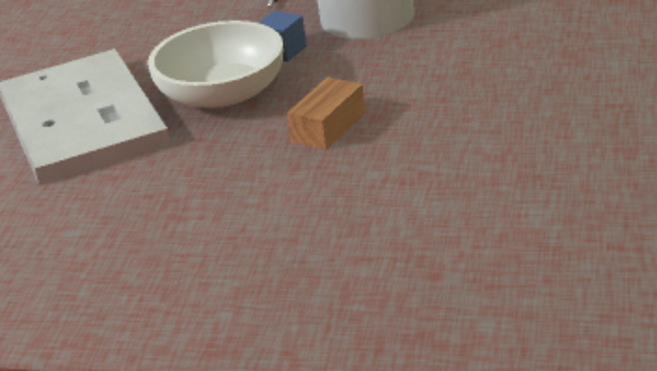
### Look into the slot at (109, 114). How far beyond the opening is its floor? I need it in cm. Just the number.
0.5

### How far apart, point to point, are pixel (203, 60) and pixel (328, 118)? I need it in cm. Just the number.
15.3

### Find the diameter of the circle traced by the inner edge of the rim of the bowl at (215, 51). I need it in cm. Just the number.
9.0

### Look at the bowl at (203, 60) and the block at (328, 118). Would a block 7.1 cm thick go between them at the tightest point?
no

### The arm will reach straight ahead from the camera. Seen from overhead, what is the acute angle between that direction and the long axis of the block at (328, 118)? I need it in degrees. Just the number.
36

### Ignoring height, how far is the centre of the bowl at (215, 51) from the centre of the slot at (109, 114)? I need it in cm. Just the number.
8.7

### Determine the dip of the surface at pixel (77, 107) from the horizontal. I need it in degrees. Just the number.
0

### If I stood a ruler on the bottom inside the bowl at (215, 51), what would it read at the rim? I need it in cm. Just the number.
2.6

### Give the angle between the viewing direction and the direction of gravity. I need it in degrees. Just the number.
57

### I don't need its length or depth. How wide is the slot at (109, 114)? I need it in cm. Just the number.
1.2

